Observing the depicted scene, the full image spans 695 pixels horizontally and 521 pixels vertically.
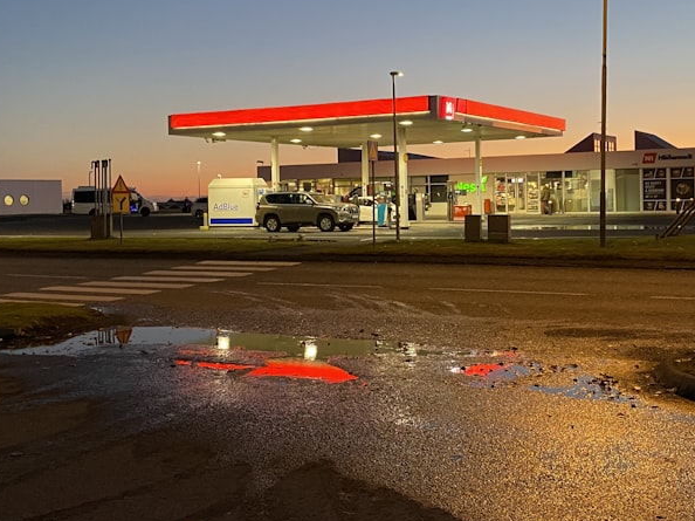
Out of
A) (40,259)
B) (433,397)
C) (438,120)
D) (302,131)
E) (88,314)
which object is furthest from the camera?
(302,131)

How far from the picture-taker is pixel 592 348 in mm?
10114

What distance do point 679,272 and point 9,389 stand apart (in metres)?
14.7

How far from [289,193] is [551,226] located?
41.8ft

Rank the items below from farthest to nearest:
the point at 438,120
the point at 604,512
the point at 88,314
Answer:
1. the point at 438,120
2. the point at 88,314
3. the point at 604,512

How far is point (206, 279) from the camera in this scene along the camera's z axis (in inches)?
781

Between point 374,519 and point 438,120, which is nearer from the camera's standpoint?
point 374,519

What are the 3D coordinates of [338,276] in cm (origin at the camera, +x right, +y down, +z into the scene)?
(-19, 36, 1966)

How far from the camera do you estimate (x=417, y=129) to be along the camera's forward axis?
162 feet

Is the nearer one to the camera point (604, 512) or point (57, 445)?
point (604, 512)

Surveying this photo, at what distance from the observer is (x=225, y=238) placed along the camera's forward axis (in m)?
34.7

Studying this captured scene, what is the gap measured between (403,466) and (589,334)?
5.85m

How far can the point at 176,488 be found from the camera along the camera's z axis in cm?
565

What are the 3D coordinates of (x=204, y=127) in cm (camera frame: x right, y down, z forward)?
(-769, -720, 4648)

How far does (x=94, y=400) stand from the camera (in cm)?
832

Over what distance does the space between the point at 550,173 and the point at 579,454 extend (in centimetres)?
6040

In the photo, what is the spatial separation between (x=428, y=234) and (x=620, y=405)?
28117 mm

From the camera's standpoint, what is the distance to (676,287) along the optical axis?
1596cm

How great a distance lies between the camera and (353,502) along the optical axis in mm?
5274

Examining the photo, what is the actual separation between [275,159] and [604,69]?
30.0 meters

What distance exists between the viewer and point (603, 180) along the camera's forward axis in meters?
25.6

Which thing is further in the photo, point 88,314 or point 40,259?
point 40,259

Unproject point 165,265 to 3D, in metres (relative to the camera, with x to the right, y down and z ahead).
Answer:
(-4.99, 0.11, 24.11)
